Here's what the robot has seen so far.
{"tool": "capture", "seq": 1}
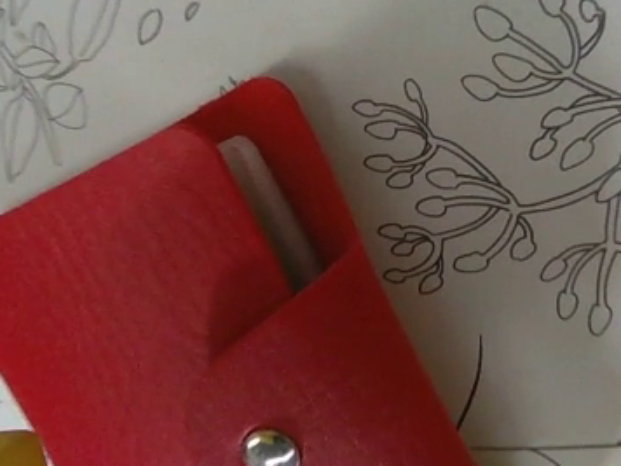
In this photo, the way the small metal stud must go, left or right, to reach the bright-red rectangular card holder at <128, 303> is left.
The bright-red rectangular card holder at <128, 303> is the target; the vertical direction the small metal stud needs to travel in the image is up.
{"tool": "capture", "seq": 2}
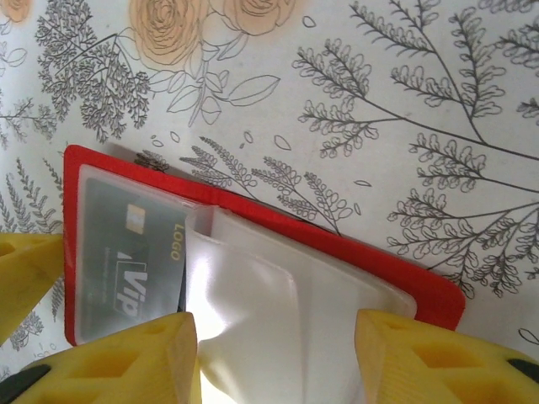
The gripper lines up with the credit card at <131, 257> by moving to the left.
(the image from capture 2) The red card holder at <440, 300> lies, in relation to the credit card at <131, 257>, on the right side of it in the image.
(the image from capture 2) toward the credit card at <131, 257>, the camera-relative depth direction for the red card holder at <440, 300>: farther
